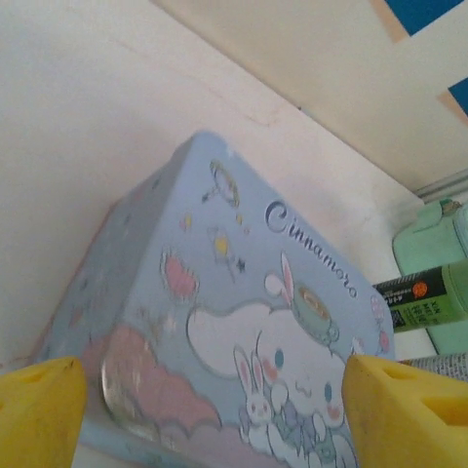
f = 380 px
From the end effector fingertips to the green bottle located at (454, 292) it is 30 cm.
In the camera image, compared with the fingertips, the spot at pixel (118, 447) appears lower.
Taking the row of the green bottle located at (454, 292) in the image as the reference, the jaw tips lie below it.
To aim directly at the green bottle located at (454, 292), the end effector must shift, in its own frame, down.
